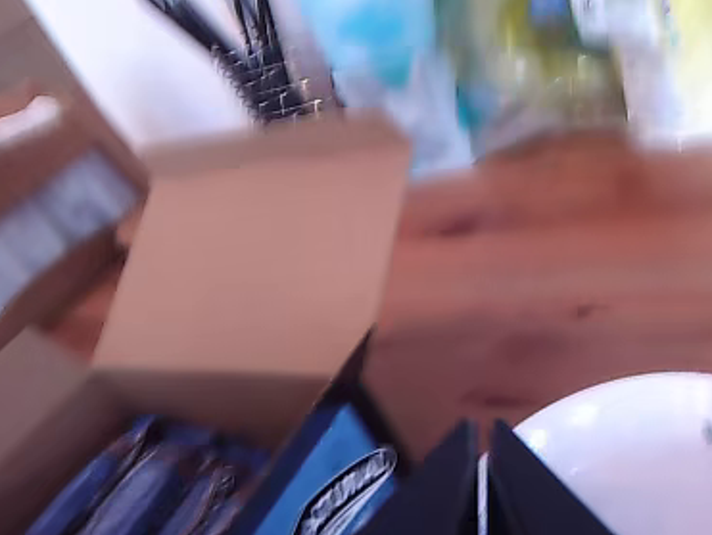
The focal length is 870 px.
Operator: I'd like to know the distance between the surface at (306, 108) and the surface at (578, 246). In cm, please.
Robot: 42 cm.
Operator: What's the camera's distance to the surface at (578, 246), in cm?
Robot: 62 cm.
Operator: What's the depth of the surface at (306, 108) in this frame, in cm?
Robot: 94 cm.
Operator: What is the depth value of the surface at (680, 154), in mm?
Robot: 659 mm.
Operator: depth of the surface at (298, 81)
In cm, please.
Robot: 93 cm.
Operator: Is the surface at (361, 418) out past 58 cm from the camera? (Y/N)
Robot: N.
